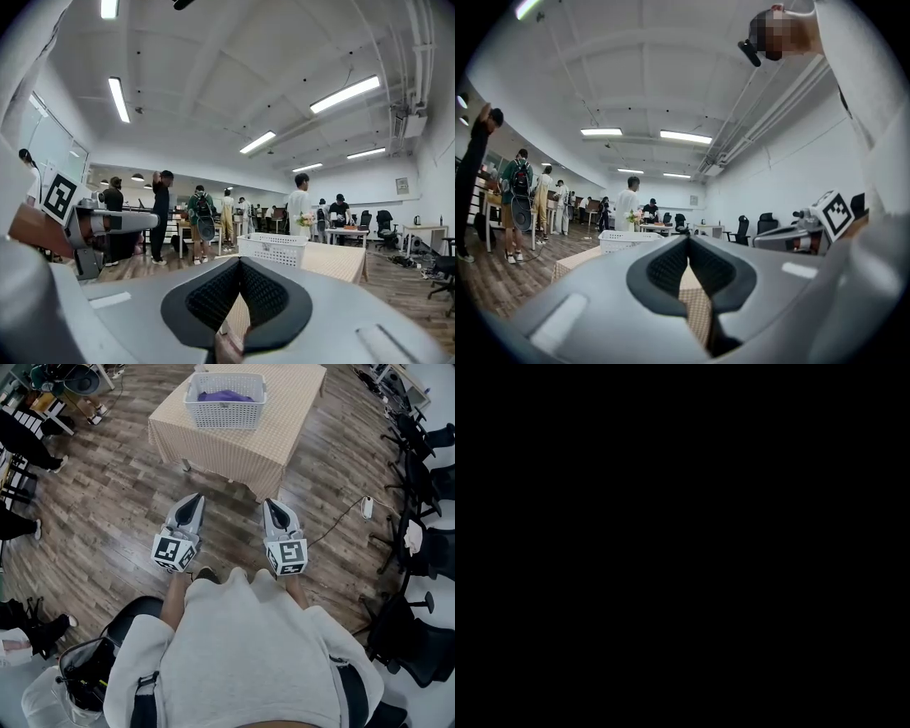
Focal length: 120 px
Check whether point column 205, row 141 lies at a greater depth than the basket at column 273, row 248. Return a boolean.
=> true
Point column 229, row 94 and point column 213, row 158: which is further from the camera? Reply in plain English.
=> Point column 213, row 158, it's more distant.
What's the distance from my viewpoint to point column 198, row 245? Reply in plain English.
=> It's about 7.1 ft away.
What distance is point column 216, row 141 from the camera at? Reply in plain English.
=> 14.1 ft, roughly.
